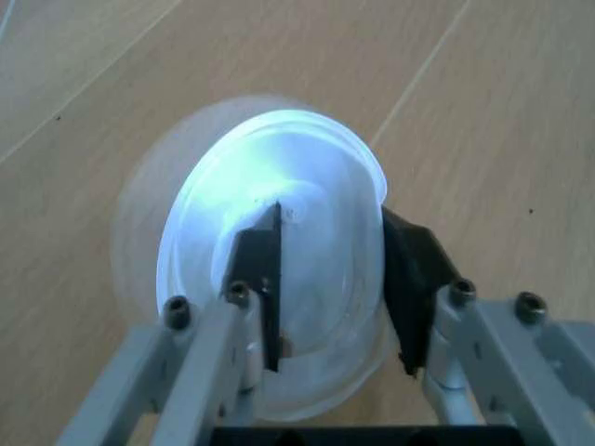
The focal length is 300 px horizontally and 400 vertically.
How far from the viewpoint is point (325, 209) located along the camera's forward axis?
143 mm

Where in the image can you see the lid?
(307, 167)

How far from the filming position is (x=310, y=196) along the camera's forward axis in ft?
0.476
